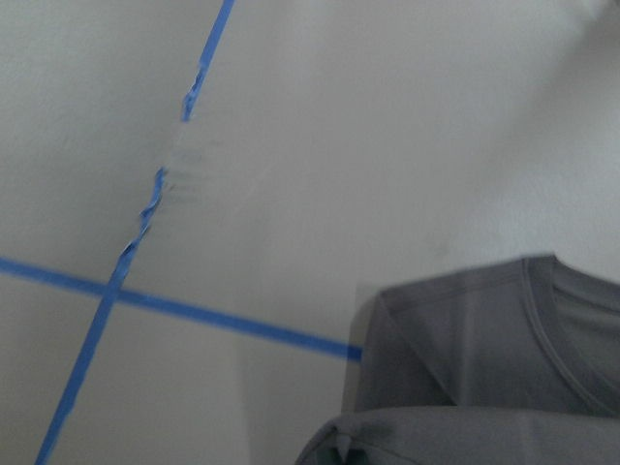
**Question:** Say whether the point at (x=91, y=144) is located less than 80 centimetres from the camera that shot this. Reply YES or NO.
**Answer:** YES

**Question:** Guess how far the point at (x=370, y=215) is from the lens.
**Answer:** 34.4 centimetres

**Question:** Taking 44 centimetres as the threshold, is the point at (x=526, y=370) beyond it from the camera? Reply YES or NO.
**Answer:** NO

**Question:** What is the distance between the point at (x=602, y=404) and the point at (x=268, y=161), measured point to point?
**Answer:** 29.1 centimetres

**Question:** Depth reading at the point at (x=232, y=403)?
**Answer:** 29.1 centimetres

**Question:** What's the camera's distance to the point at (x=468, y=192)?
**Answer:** 35.6 centimetres

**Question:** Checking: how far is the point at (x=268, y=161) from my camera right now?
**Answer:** 35.6 centimetres

